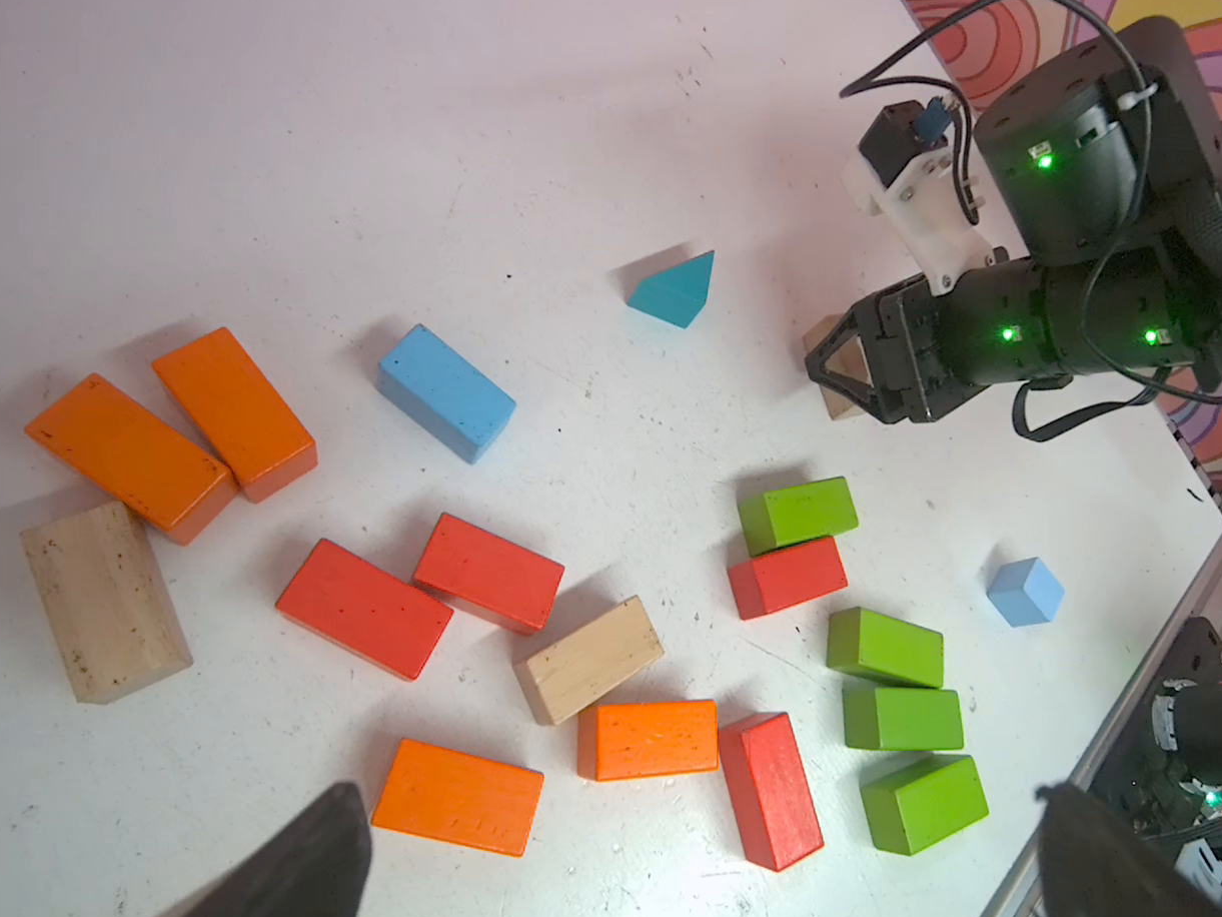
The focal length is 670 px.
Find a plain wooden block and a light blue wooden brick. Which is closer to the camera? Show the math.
Plain wooden block: at (92, 561), depth ≈ 23.4 cm
Light blue wooden brick: at (439, 389), depth ≈ 31.5 cm
Comparison: 23.4 < 31.5
Answer: plain wooden block
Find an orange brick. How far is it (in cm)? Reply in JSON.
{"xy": [99, 431], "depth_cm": 24.8}
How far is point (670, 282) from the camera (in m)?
0.386
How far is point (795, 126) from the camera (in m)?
0.524
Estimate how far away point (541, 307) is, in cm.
37.6
